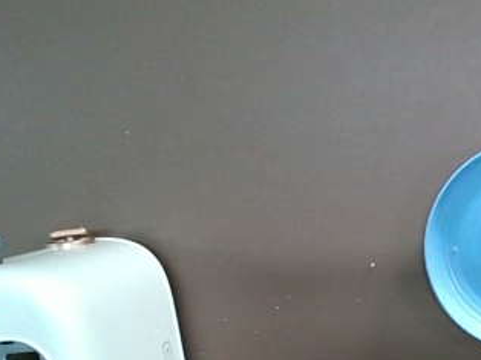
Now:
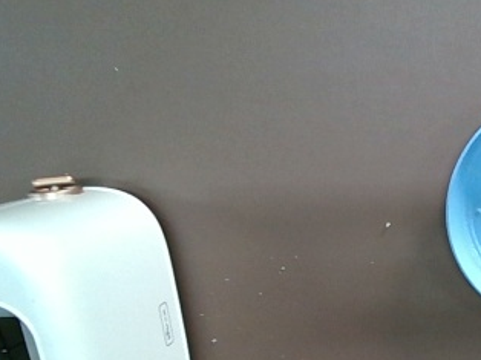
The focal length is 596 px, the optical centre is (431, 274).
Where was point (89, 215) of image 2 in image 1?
[101, 262]
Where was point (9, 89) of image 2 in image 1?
[30, 153]
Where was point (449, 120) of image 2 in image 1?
[425, 169]
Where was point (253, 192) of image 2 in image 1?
[249, 238]
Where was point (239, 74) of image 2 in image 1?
[236, 134]
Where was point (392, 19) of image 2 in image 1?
[371, 82]
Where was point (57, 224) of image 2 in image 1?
[73, 269]
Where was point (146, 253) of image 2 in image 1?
[151, 296]
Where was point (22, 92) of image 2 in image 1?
[41, 155]
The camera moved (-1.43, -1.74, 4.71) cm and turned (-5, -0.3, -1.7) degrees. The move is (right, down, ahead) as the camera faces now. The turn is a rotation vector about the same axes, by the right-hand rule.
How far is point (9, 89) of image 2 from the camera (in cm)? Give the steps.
Same point in image 1: (30, 153)
Lens distortion: small
Corrected for the turn = (30, 153) rotated by (5, 0.3, 1.7) degrees = (30, 86)
Disparity in x = 30 − 9 = 21 px
Pixels from centre = 30 − 431 = -401 px
Depth = (focal length × move right − pixels from centre × move ahead) ÷ disparity = (596 × (-1.43) − (-401) × 4.71) ÷ 21 = (-852.28 − (-1888.71)) ÷ 21 = 1036.43 ÷ 21 = 49.4 cm
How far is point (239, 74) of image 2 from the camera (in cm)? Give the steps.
Same point in image 1: (236, 134)
Lens distortion: small
Corrected for the turn = (236, 134) rotated by (5, 0.3, 1.7) degrees = (240, 72)
Disparity in y = 72 − 74 = -2 px, too small to triangulate
Depth ≈ 48.8 cm
